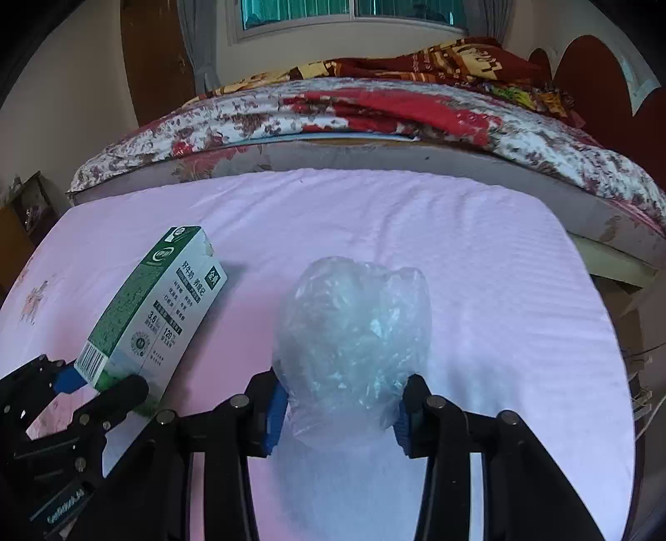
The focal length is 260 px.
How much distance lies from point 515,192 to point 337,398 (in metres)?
0.352

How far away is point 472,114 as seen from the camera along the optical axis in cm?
29.0

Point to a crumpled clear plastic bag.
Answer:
[354,328]

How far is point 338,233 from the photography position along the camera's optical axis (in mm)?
227

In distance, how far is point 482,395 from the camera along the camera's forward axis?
124 mm

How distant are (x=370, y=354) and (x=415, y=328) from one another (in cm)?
2.1

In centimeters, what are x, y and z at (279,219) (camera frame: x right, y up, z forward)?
(-5.7, 6.8, 24.9)

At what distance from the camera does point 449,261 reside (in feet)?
0.642

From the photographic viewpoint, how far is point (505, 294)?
170mm

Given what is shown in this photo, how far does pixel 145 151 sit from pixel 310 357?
1.879 feet

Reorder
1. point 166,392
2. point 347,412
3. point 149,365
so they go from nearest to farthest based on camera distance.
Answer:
point 347,412 → point 149,365 → point 166,392

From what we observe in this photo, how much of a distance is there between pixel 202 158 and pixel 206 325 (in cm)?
35.6

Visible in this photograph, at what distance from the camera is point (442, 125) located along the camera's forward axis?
0.286 metres

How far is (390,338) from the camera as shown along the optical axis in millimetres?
88

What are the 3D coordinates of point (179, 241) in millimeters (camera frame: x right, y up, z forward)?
(-103, 30, 144)

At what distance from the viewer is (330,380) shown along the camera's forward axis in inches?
3.38

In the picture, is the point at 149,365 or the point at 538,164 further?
the point at 538,164

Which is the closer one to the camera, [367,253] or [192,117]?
[367,253]

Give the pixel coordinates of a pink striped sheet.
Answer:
(416,233)
